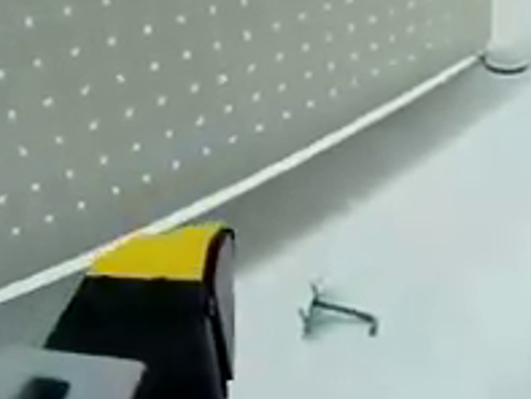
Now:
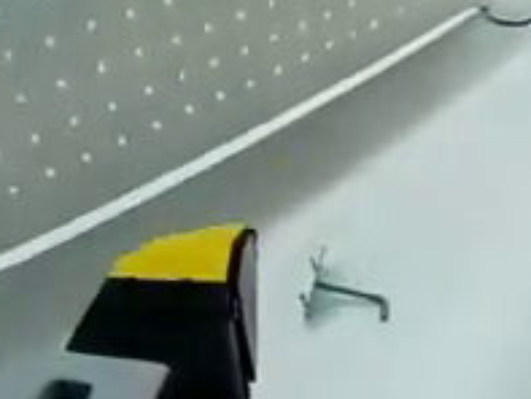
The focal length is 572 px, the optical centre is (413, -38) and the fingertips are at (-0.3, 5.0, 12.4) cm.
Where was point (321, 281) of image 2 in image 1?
[319, 300]
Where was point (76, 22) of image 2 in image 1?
[106, 75]
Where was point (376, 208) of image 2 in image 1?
[372, 238]
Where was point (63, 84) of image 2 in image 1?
[92, 128]
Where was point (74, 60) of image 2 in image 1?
[101, 108]
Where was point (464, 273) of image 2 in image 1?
[451, 295]
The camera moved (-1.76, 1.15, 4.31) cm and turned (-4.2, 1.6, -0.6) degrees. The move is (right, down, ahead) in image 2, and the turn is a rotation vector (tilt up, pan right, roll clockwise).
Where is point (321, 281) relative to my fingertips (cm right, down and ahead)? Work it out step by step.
Match in image 1: (319, 300)
Lens distortion: too large to triangulate
Estimated depth ≈ 27.4 cm
Right of the camera ≈ -5.0 cm
Down from the camera ≈ 17.4 cm
From the fingertips = (right, down, depth) − fingertips = (-5.0, 17.4, 27.4) − (-0.3, 5.0, 12.4) = (-4.7, 12.4, 15.0) cm
Between the fingers? no
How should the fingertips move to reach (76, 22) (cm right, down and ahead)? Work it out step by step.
Match in image 1: (106, 75)
Lens distortion: too large to triangulate
Estimated depth ≈ 27.0 cm
Right of the camera ≈ -18.3 cm
Down from the camera ≈ 3.3 cm
From the fingertips = (right, down, depth) − fingertips = (-18.3, 3.3, 27.0) − (-0.3, 5.0, 12.4) = (-18.0, -1.7, 14.6) cm
Between the fingers? no
